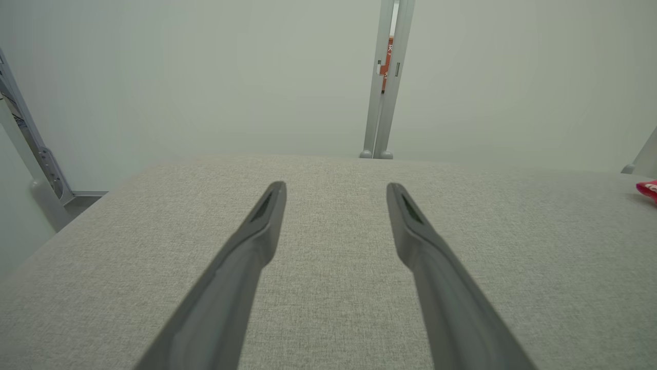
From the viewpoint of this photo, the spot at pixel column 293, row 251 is 254 millimeters away.
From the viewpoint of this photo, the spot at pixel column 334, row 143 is 784 millimeters away.
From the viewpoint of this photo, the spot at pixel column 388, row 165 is 439 millimeters away.
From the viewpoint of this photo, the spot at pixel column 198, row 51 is 638 millimeters away.
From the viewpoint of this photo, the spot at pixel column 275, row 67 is 668 millimeters away.
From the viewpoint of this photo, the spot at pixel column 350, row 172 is 403 millimeters away.
